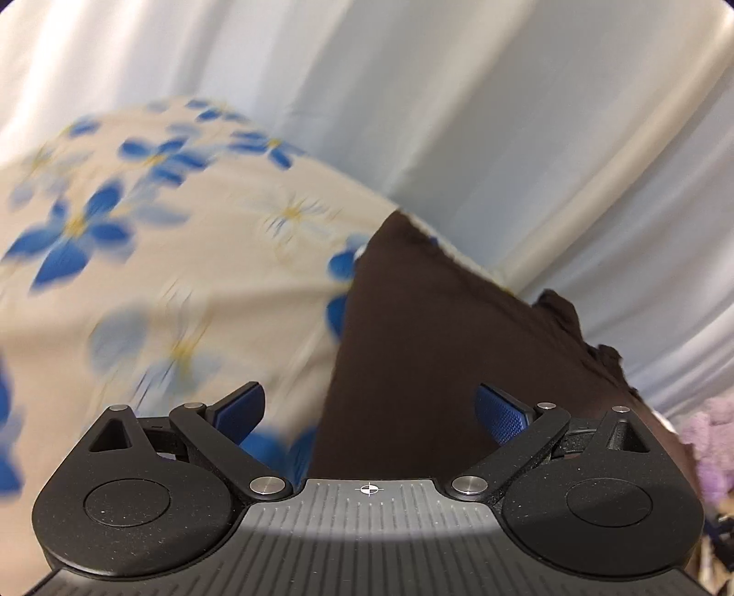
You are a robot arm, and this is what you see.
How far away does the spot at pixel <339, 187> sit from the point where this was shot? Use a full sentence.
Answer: The depth at the spot at pixel <339, 187> is 0.371 meters.
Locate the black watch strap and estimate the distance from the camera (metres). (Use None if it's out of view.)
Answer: None
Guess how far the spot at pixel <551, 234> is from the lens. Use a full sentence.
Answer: In camera coordinates, the spot at pixel <551, 234> has a depth of 0.436 meters.
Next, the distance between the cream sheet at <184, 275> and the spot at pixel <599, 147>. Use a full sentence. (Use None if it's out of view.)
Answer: The estimated distance from the spot at pixel <599, 147> to the cream sheet at <184, 275> is 0.513 meters.
